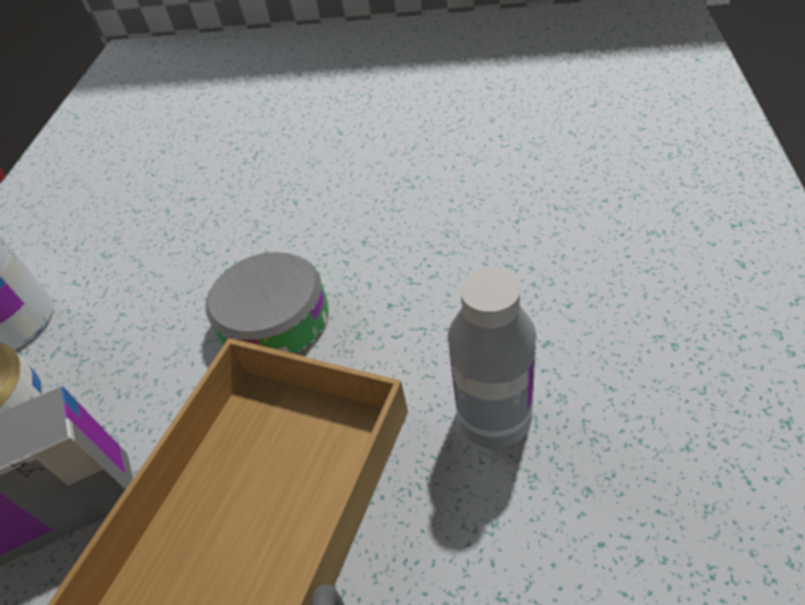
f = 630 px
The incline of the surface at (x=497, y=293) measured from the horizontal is 0°.
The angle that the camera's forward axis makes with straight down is 42°.
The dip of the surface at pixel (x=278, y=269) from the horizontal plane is 0°.
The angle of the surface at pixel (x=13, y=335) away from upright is 0°.
